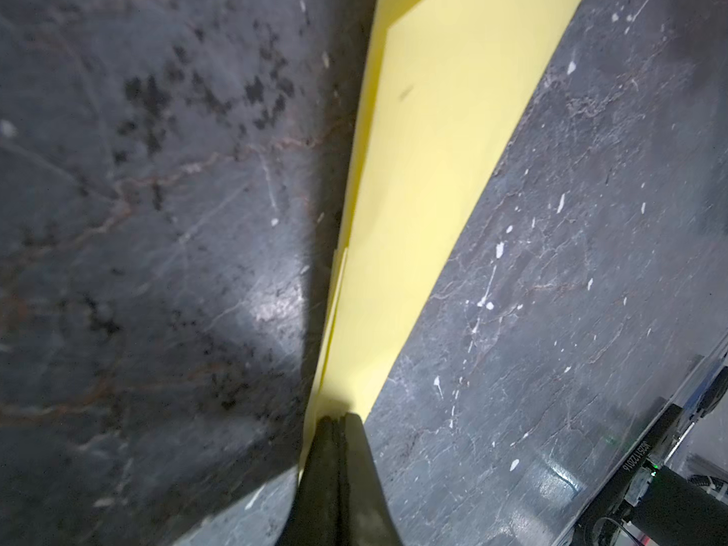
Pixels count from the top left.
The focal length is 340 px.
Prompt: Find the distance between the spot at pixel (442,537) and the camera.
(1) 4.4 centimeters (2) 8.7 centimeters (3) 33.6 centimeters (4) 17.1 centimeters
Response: 4

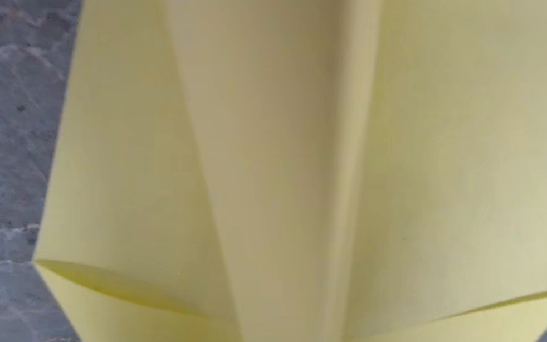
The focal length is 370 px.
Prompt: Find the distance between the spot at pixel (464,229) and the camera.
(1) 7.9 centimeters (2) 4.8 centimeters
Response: 1

